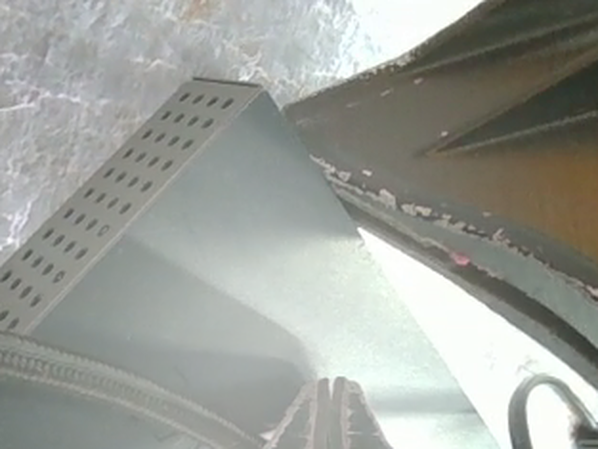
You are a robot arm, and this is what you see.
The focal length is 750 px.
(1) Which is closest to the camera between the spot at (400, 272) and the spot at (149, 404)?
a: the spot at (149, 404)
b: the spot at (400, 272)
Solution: a
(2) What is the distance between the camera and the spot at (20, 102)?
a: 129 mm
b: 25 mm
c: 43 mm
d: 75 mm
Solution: a
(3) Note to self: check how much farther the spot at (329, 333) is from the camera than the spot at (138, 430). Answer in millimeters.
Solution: 20 mm
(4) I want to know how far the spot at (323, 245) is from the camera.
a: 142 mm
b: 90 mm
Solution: a
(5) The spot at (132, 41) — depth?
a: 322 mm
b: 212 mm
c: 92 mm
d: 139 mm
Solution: d
